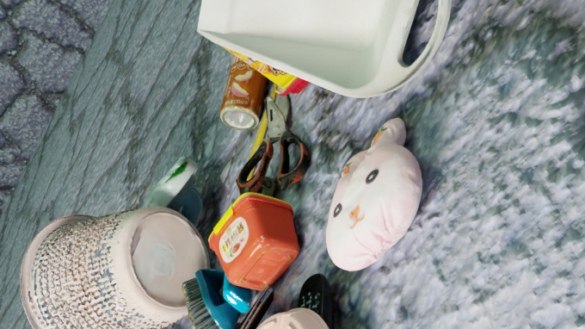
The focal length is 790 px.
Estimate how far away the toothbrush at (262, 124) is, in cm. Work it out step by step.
Edge pixels: (273, 83), (252, 156)
Actual size parallel to the image plane ≈ 10.4 cm
Size in pixels = √((273 − 252)² + (156 − 83)²) = 76 px
Distance from the camera = focal length × actual size ÷ size in pixels = 790 × 10.4 ÷ 76 = 108.1 cm
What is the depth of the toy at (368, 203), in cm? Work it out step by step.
Edge pixels: (402, 119), (346, 271)
Actual size parallel to the image plane ≈ 15.0 cm
Size in pixels = √((402 − 346)² + (271 − 119)²) = 162 px
Distance from the camera = focal length × actual size ÷ size in pixels = 790 × 15.0 ÷ 162 = 73.1 cm
